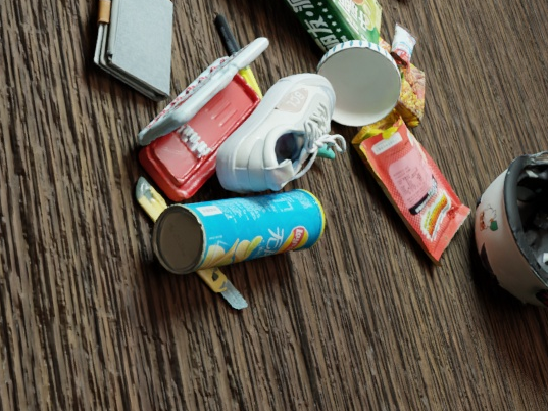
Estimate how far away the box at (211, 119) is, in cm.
104.4
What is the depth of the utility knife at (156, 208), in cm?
99.5
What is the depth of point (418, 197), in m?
1.264
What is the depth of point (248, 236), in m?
0.969
